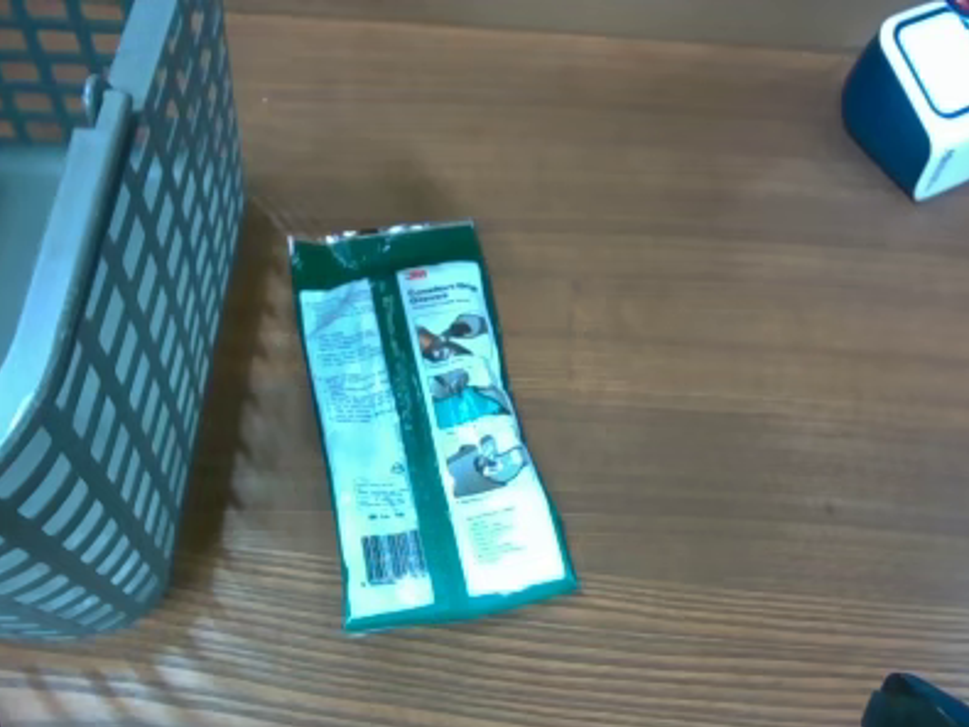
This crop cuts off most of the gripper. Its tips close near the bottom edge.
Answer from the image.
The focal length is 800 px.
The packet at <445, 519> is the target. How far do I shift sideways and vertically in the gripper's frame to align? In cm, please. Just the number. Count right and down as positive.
-0.4, 18.1
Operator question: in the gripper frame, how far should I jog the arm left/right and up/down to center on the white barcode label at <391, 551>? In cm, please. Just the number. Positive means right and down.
-3.5, 19.3
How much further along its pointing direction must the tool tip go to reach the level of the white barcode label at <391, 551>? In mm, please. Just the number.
325
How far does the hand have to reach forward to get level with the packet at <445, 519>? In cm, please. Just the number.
34.3
